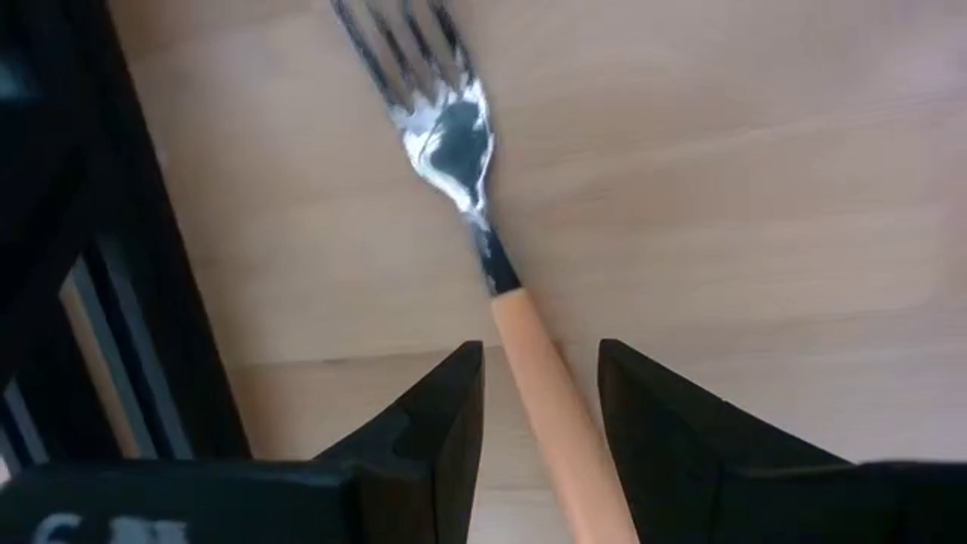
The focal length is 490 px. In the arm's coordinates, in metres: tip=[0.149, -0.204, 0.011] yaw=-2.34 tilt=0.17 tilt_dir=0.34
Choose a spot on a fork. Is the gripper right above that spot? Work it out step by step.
Fork: pixel (484, 227)
Where the gripper would land: (537, 334)
Error right in the image ≈ -0.014 m
Error up in the image ≈ 0.026 m
Image right, in the arm's axes = (cos(yaw), sin(yaw)) = (cos(-2.34), sin(-2.34)) = (-0.696, -0.718)
Image up, in the arm's axes = (-sin(yaw), cos(yaw)) = (0.718, -0.696)
Move = error right × image right + error up × image up = -0.014 × (-0.696, -0.718) + 0.026 × (0.718, -0.696) = (0.028, -0.008) m
New position = tip + move = (0.149, -0.204) + (0.028, -0.008) = (0.177, -0.212) m
Length of the move = √(0.028² + (-0.008)²) = 0.029 m
Lined up (within 0.02 m)? 0.029 ≥ 0.02, so no
